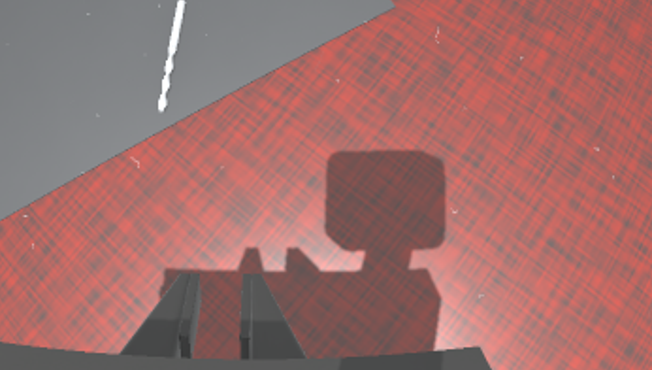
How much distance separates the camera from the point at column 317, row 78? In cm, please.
27.2 centimetres.
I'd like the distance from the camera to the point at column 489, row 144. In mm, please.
260 millimetres.
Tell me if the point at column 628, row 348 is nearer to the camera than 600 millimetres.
Yes.
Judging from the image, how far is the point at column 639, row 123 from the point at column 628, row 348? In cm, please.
11.9 centimetres.
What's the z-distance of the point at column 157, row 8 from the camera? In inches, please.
11.3 inches.
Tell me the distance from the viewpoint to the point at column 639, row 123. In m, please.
0.260 metres.
